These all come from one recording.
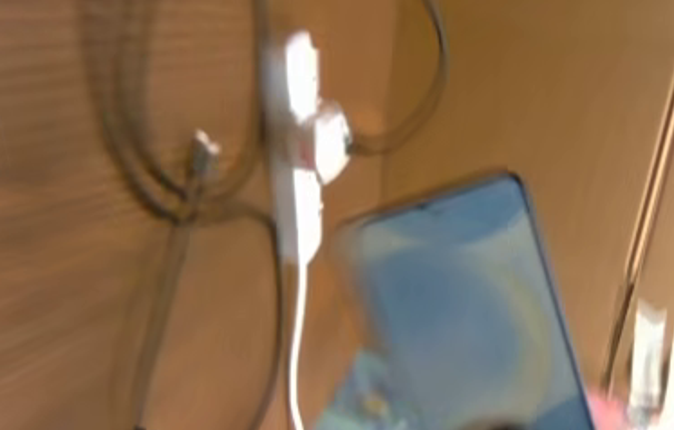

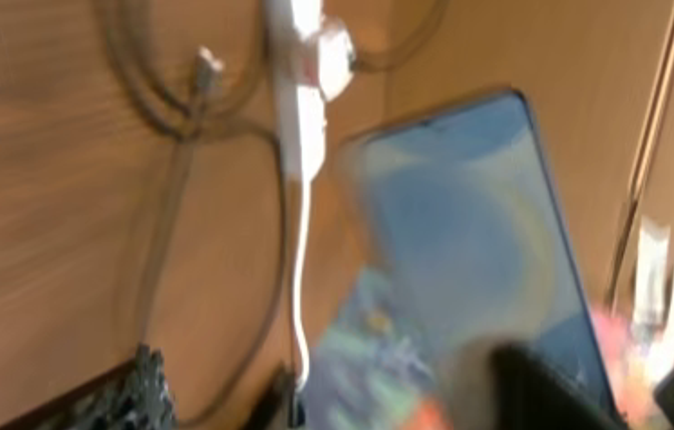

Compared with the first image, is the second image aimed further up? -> no
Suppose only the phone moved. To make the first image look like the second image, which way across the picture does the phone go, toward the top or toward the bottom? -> toward the top
